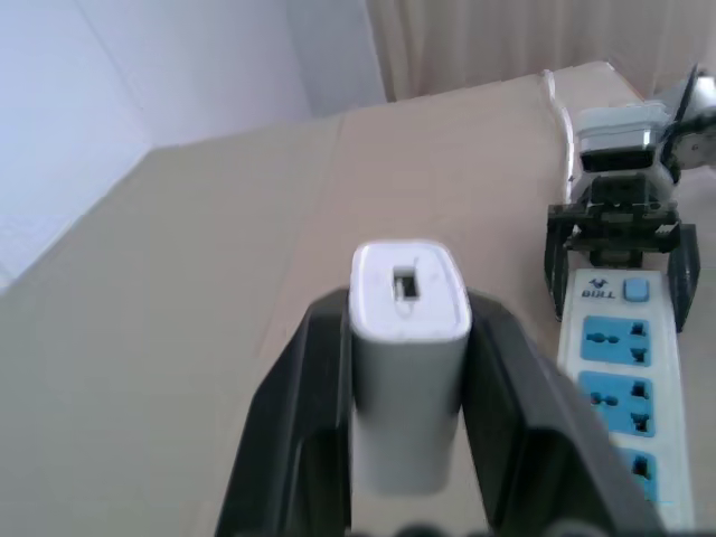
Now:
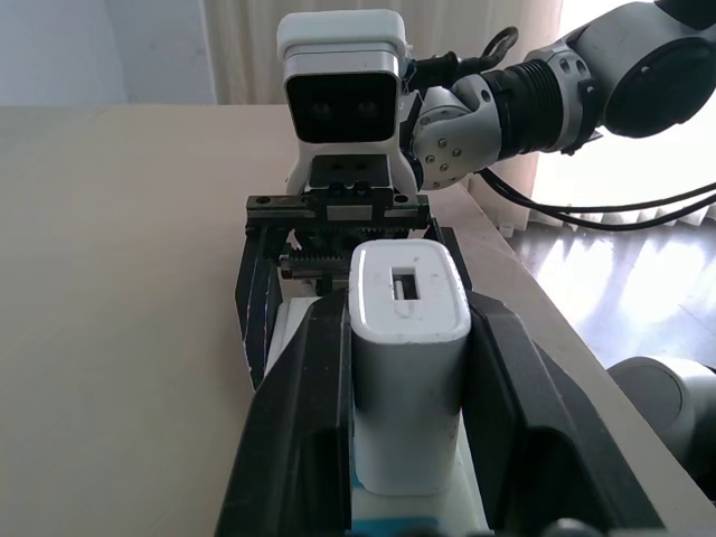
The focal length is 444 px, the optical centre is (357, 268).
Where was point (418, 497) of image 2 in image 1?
moved
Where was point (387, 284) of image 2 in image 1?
moved
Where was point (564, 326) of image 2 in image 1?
out of view
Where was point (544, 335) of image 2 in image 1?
out of view
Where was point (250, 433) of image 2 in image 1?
on the gripper
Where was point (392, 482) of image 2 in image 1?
moved
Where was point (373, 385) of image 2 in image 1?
on the gripper
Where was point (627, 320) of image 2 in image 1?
out of view
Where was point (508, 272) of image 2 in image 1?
out of view
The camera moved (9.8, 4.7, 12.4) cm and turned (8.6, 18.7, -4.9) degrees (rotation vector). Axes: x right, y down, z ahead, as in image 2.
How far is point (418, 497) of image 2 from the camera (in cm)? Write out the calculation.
Same point in image 1: it moved, so can't triangulate
Depth by eye ≈ 9.8 cm
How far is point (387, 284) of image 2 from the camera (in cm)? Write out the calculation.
Same point in image 1: it moved, so can't triangulate
Depth by eye ≈ 9.0 cm
